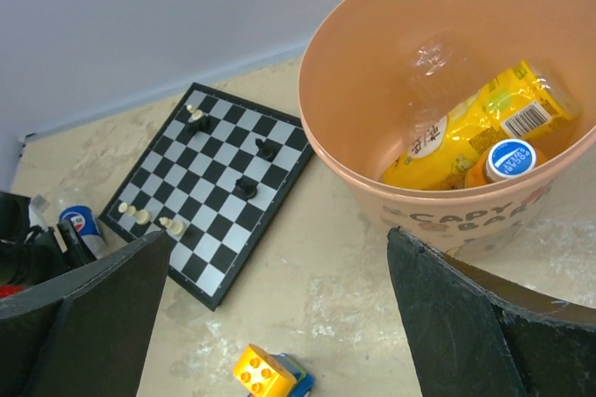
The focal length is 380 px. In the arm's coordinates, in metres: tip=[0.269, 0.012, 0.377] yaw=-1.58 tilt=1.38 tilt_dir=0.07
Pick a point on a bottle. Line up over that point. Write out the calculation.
Bottle: pixel (511, 159)
Where the gripper would land: (402, 367)
Gap right in the picture ≈ 0.121 m
Gap up in the picture ≈ 0.099 m
Picture right, in the arm's axes = (cos(yaw), sin(yaw)) = (cos(-1.58), sin(-1.58)) = (-0.009, -1.000)
Picture up, in the arm's axes = (-sin(yaw), cos(yaw)) = (1.000, -0.009)
Move = gap right * picture right + gap up * picture up = 0.121 * (-0.009, -1.000) + 0.099 * (1.000, -0.009) = (0.098, -0.122) m
New position = tip + move = (0.269, 0.012) + (0.098, -0.122) = (0.367, -0.110) m
Length of the move = sqrt(0.098^2 + (-0.122)^2) = 0.156 m
Lined up before moving (within 0.02 m)? 0.156 >= 0.02, so no
